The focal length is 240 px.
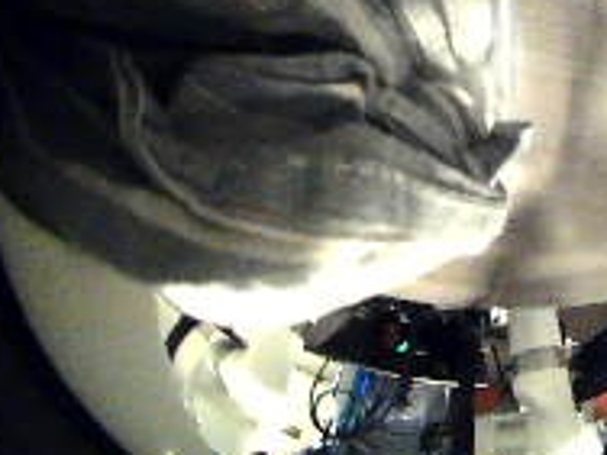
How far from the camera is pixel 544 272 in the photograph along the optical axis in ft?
0.713

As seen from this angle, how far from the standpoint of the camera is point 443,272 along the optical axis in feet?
0.965

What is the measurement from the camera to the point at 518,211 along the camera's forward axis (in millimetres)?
179

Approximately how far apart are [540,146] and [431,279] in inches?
9.14

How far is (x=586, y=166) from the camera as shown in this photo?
0.110 metres

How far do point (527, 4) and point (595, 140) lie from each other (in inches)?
5.19

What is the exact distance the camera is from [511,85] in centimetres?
10.6

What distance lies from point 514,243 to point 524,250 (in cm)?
1.8

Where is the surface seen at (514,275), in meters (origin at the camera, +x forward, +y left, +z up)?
(0.242, -0.244, -0.088)

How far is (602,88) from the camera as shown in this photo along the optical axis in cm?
6.2

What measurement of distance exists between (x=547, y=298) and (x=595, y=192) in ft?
0.660

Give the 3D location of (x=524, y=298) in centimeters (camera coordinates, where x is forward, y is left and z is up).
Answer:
(26.6, -28.3, -13.6)

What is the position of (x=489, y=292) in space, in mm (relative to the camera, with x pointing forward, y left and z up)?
(284, -233, -112)

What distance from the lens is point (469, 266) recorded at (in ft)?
0.867

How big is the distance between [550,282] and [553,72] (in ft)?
0.918

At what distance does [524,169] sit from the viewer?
0.146m

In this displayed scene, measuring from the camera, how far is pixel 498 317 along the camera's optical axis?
1.453 ft
